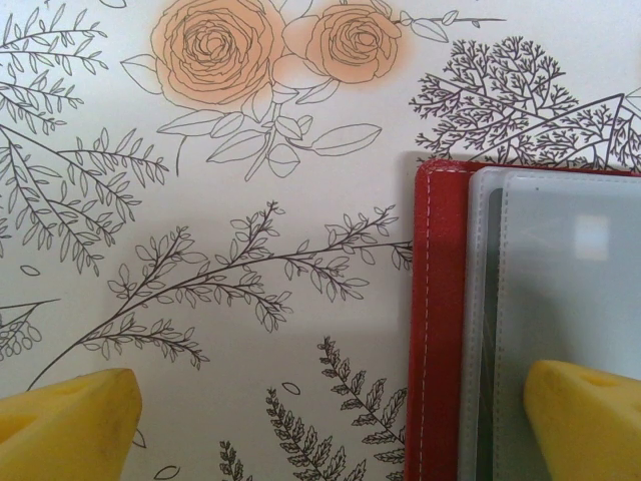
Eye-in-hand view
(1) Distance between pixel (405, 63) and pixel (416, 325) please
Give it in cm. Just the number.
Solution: 7.6
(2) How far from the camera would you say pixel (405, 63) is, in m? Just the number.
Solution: 0.115
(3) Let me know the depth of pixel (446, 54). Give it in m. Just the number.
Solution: 0.115
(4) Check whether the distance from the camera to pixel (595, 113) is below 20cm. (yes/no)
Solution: Yes
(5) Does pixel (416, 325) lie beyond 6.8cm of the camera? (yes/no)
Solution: Yes
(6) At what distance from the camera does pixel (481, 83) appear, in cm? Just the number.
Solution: 11.4
